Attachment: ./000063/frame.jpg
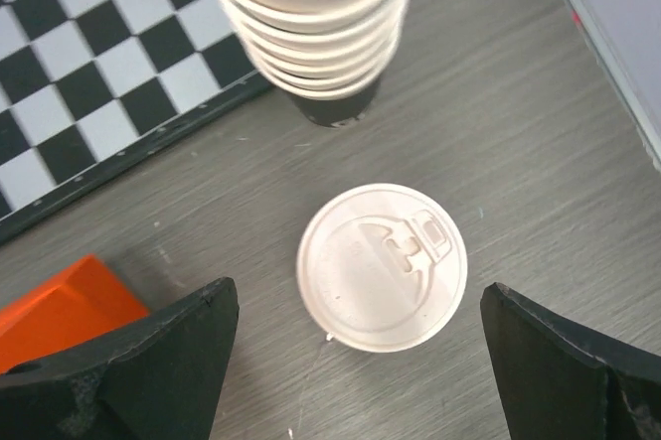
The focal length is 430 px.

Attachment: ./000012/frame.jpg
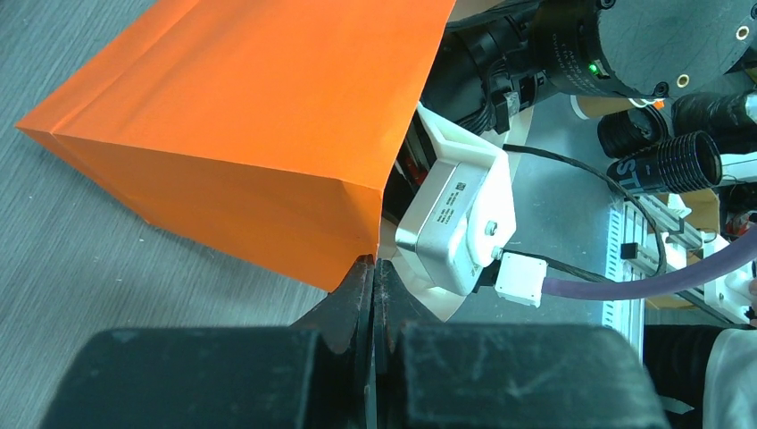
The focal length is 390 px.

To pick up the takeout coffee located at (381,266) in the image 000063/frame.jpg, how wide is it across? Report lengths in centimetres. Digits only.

8.8

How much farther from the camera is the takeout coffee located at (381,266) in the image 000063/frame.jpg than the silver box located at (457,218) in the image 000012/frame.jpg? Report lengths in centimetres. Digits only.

7.8

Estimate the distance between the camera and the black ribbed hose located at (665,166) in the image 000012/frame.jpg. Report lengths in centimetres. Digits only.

60.3

